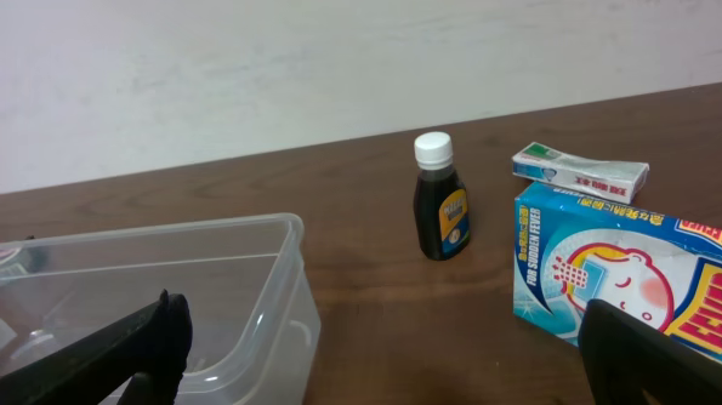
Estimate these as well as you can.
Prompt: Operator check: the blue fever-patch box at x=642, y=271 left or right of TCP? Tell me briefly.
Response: Looks like right.

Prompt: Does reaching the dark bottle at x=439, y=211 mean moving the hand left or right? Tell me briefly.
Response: Looks like right.

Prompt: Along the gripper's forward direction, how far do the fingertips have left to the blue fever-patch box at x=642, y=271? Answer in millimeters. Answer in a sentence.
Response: I'd say 98 mm.

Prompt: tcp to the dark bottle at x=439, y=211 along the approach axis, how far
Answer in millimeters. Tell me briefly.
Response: Around 218 mm to go.

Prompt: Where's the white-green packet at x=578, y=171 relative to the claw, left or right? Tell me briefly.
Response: My answer: right.

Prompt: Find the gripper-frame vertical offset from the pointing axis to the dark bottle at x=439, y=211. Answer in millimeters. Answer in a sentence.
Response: In the gripper's frame, the vertical correction needed to align with the dark bottle at x=439, y=211 is 85 mm down.

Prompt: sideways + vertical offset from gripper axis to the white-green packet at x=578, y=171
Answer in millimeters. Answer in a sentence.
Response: Move the gripper 189 mm right and 78 mm down.

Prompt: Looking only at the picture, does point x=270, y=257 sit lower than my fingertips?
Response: No.

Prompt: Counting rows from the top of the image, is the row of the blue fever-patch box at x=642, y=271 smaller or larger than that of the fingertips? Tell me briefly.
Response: The row number is smaller for the blue fever-patch box at x=642, y=271.

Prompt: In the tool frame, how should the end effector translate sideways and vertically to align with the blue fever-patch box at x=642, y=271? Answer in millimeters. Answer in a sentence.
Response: Go 135 mm right and 56 mm down.

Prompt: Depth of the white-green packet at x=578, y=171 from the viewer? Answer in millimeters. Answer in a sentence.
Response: The white-green packet at x=578, y=171 sits about 388 mm away.

